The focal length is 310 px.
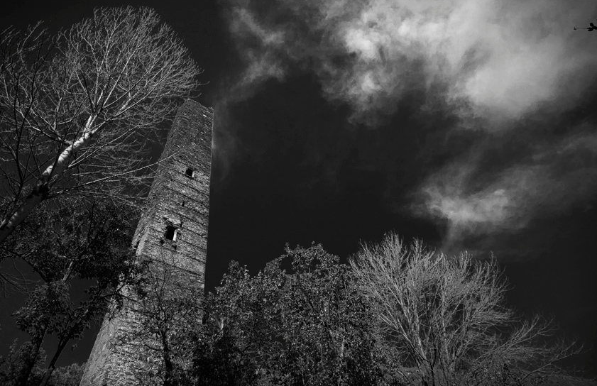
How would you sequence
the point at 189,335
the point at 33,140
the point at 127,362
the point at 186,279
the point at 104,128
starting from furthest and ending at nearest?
the point at 186,279
the point at 127,362
the point at 189,335
the point at 104,128
the point at 33,140

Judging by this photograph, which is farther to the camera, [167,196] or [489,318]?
[167,196]

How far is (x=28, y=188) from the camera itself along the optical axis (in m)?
5.97

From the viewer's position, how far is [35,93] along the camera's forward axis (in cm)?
515

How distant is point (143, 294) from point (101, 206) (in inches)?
119

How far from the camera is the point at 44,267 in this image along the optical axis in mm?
8442

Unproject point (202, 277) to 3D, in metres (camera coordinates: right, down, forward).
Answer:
(-4.36, 3.83, 14.18)

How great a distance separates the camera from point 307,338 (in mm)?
8977

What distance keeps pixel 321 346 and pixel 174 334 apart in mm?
4005

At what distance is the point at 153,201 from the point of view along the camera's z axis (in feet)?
50.0

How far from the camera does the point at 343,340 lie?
347 inches

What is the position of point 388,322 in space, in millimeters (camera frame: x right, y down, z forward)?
(3405, 4923, 12187)

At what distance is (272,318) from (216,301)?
1.74 meters

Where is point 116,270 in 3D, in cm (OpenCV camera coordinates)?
(-517, 219, 878)

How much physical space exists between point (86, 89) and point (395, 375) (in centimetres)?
967

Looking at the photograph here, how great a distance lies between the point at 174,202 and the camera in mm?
15638

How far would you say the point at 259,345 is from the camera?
8658mm

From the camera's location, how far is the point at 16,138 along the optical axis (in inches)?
194

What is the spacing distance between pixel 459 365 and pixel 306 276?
6.18 metres

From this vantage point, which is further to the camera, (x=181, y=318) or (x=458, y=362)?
(x=458, y=362)

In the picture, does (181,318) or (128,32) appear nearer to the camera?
(128,32)

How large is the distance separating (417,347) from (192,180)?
13.3m

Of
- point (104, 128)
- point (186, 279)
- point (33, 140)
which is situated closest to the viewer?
point (33, 140)
